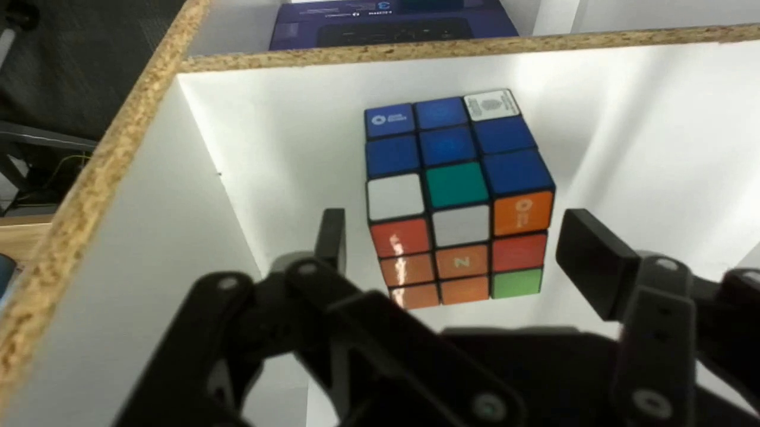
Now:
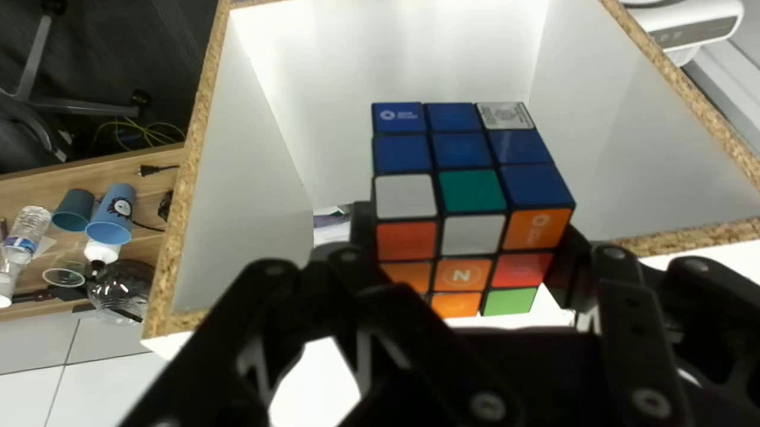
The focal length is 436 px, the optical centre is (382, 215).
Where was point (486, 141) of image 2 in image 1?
moved
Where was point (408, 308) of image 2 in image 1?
on the gripper
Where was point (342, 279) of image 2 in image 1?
on the gripper
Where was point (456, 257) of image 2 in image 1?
moved
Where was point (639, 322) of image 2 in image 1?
on the gripper
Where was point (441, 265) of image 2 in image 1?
moved
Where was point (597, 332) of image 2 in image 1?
on the gripper
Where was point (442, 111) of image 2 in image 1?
moved
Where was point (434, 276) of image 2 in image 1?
moved
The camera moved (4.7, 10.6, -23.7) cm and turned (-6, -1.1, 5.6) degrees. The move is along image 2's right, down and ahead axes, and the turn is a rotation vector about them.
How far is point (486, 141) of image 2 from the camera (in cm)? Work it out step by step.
Match in image 1: it moved, so can't triangulate
Estimated depth ≈ 15.5 cm
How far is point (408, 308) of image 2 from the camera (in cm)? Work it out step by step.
Match in image 1: it moves with the camera, so can't triangulate
Estimated depth ≈ 9.2 cm
